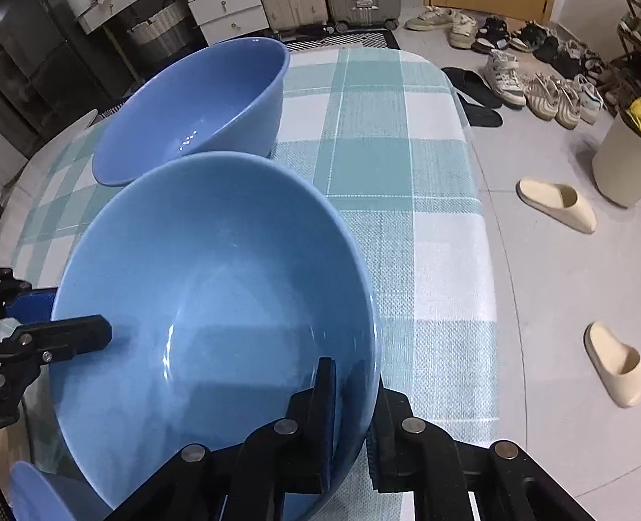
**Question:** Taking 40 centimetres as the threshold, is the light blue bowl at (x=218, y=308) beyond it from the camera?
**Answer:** no

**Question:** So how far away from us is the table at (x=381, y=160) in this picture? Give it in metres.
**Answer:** 0.23 metres

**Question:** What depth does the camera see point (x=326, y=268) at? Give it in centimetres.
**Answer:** 13 centimetres

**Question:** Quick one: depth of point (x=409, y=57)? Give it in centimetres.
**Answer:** 30 centimetres

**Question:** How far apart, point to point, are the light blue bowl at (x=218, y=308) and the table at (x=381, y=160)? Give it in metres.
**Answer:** 0.16 metres

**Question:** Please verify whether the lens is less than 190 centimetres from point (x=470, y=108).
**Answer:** yes

